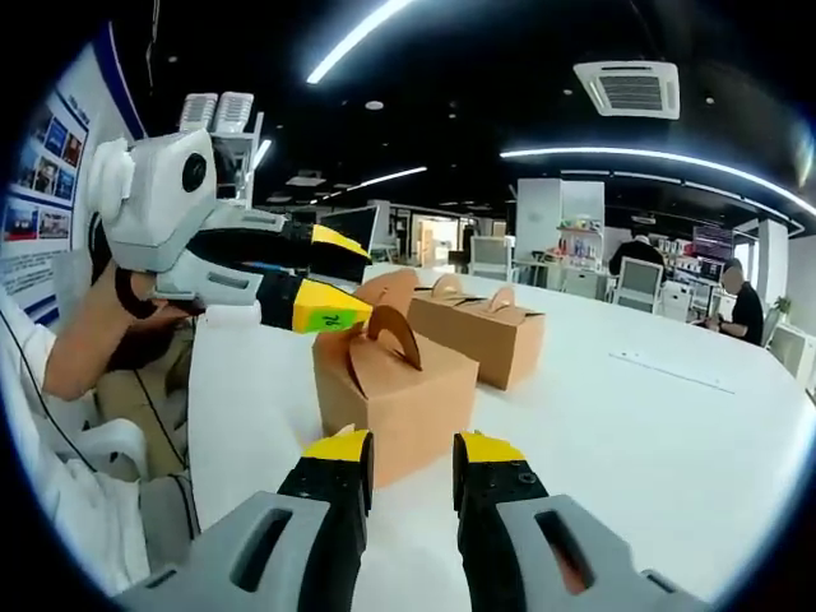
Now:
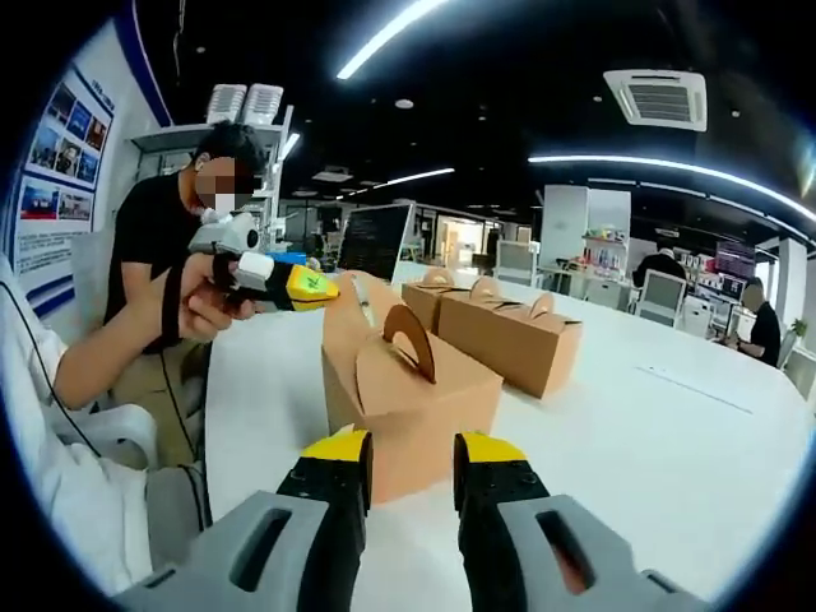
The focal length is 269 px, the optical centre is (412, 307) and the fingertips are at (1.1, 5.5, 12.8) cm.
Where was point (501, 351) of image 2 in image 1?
[465, 344]
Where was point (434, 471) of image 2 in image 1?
[416, 457]
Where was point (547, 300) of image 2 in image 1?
[507, 293]
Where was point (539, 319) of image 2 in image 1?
[500, 312]
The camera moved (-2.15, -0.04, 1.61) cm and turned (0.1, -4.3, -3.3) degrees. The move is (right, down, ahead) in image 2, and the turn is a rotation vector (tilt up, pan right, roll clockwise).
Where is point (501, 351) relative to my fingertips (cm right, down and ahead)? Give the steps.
In image 1: (465, 344)
Lens distortion: too large to triangulate
Depth by eye ≈ 32.5 cm
Right of the camera ≈ 11.3 cm
Down from the camera ≈ 5.5 cm
From the fingertips = (right, down, depth) - fingertips = (11.3, 5.5, 32.5) - (1.1, 5.5, 12.8) = (10.2, 0.0, 19.7) cm
Between the fingers? no
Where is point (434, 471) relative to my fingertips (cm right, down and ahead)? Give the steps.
In image 1: (416, 457)
Lens distortion: too large to triangulate
Depth by eye ≈ 15.7 cm
Right of the camera ≈ 1.4 cm
Down from the camera ≈ 11.0 cm
From the fingertips = (right, down, depth) - fingertips = (1.4, 11.0, 15.7) - (1.1, 5.5, 12.8) = (0.3, 5.5, 2.9) cm
Between the fingers? no
